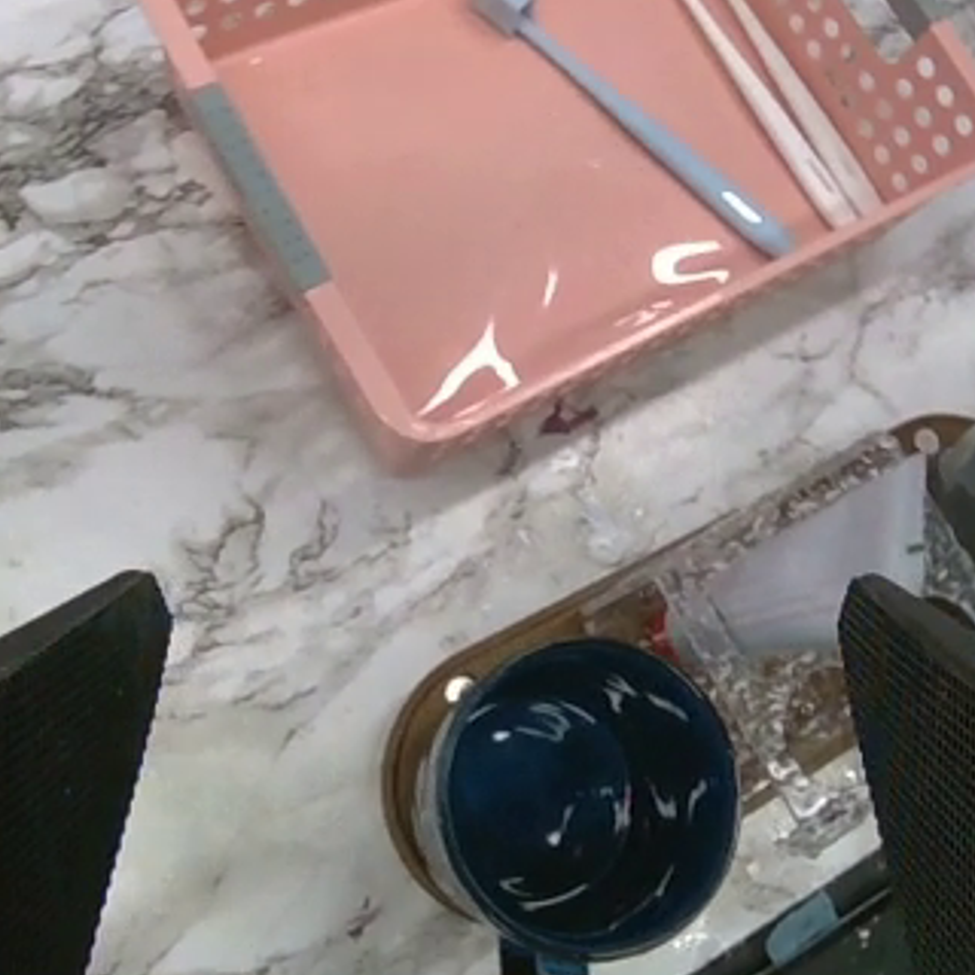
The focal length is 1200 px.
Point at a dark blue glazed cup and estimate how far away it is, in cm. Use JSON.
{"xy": [577, 784], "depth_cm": 41.2}
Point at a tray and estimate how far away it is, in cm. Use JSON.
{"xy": [479, 245], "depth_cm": 49.7}
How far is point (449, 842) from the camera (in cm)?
32.2
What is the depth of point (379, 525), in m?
0.46
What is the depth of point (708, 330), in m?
0.52
